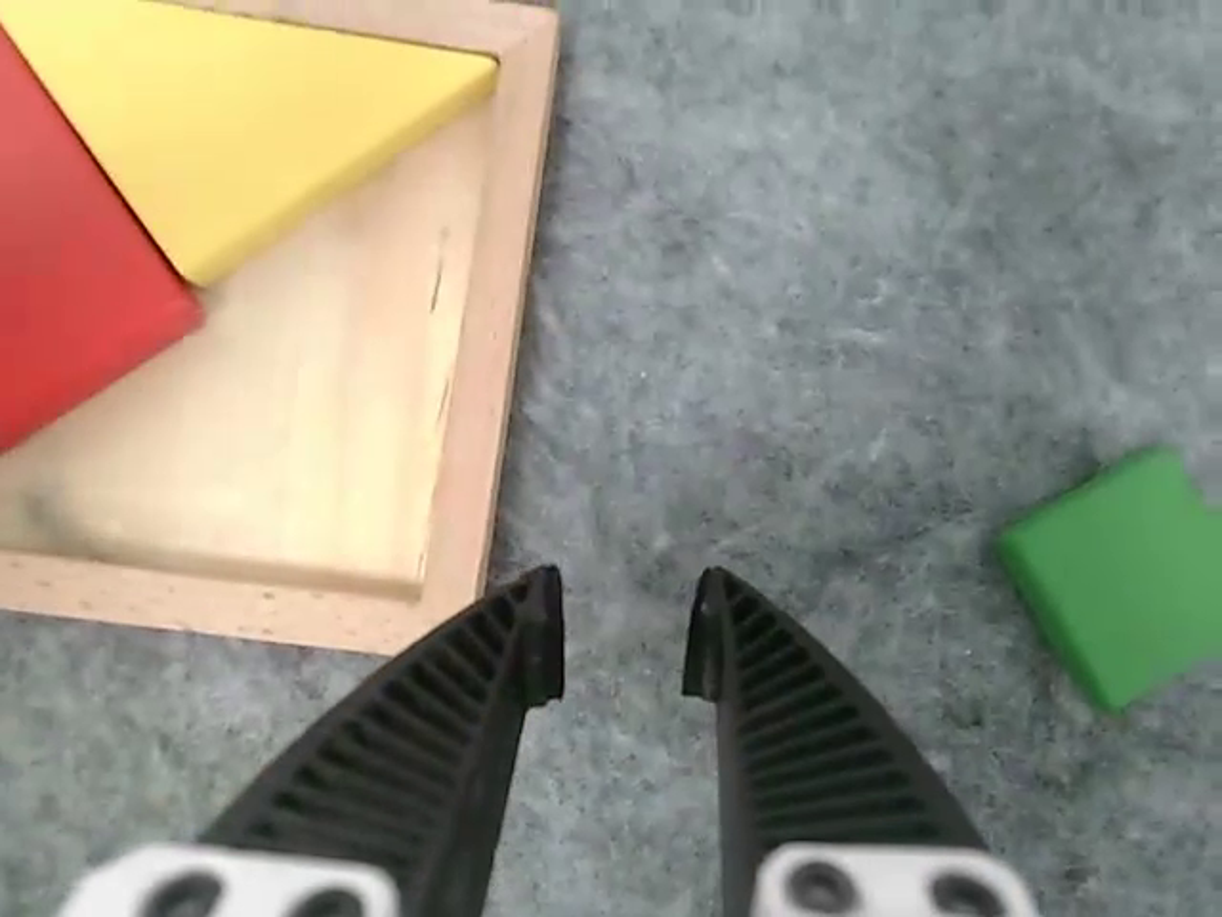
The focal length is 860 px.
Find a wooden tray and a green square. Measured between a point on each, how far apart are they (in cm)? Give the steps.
Wooden tray: pixel (281, 482), depth ≈ 16.4 cm
Green square: pixel (1114, 564), depth ≈ 16.0 cm
Offset in the image plane ≈ 15.5 cm
Depth offset = 16.4 − 16.0 = 0.4 cm
Total distance = √(offset in the image plane² + depth offset²) = √(15.5² + 0.4²) = 15.5 cm
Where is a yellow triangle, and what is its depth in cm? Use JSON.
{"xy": [226, 123], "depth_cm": 16.2}
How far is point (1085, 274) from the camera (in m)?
0.17
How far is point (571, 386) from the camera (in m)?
0.17
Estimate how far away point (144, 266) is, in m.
0.16
